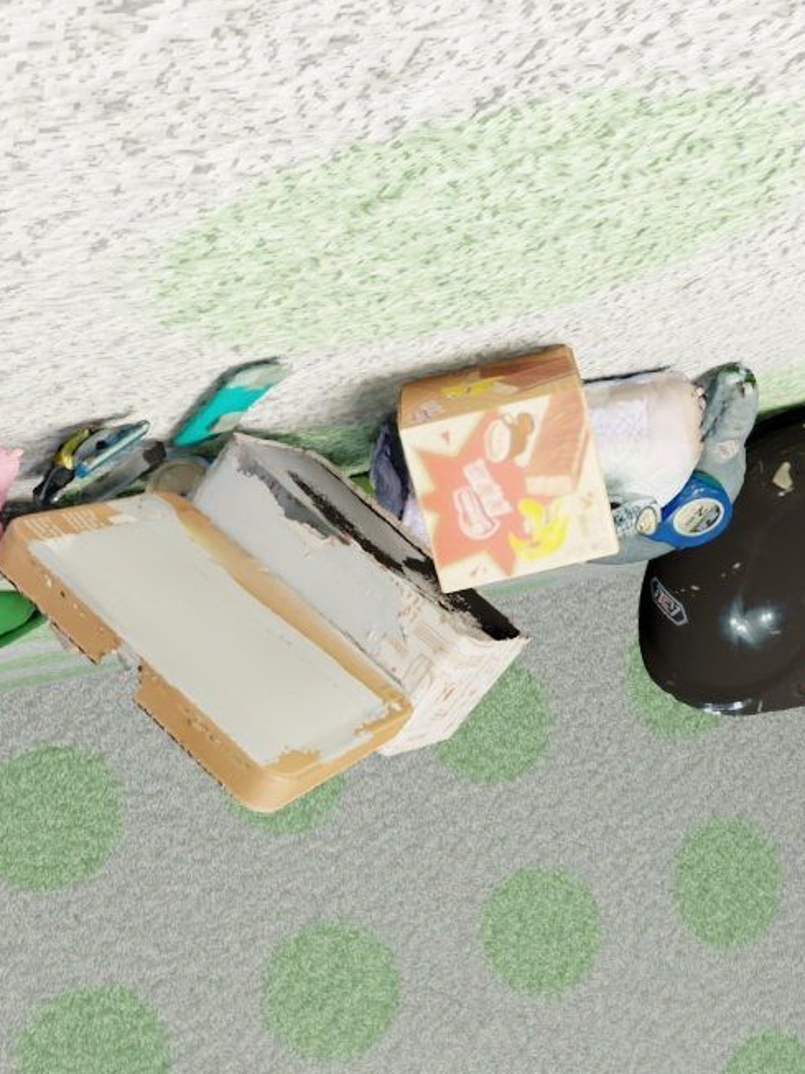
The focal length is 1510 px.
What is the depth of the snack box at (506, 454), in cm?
78.2
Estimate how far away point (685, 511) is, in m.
1.002
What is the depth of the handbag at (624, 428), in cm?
93.4
